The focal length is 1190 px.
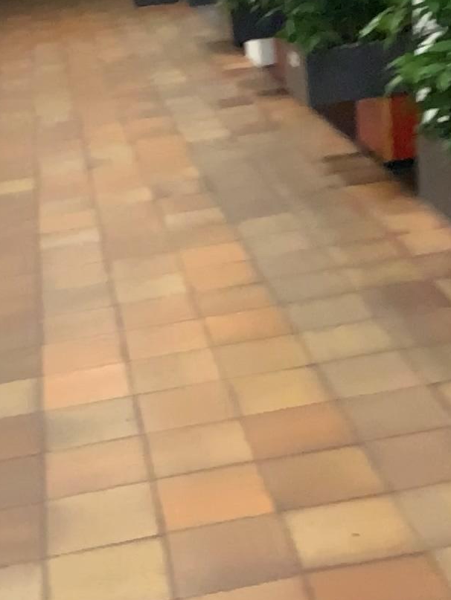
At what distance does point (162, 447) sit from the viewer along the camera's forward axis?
285 cm

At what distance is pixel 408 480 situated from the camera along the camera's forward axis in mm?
2574

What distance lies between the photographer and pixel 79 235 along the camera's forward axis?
4.59 metres

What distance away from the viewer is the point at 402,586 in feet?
7.27

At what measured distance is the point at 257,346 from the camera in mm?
3366

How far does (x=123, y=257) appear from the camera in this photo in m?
4.27

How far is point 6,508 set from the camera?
2678mm

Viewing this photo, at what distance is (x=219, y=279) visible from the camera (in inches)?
155

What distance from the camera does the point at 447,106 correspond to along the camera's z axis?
307 cm
